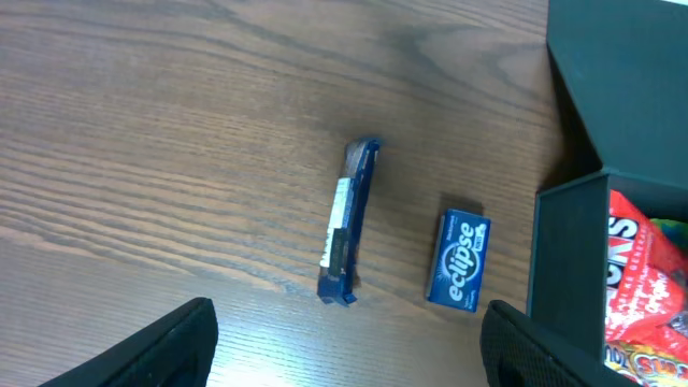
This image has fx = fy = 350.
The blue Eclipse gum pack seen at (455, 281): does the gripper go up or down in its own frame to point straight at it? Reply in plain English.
For pointing at the blue Eclipse gum pack seen at (455, 281), the required vertical shift in the gripper's frame is down.

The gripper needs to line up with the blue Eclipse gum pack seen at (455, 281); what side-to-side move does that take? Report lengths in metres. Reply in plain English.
The lateral offset of the blue Eclipse gum pack seen at (455, 281) from the gripper fingertips is 0.09 m to the right.

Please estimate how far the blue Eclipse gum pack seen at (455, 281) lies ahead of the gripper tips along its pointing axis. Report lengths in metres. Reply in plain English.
Along the gripper's pointing direction, the blue Eclipse gum pack seen at (455, 281) lies ahead of the fingertips by 0.15 m.

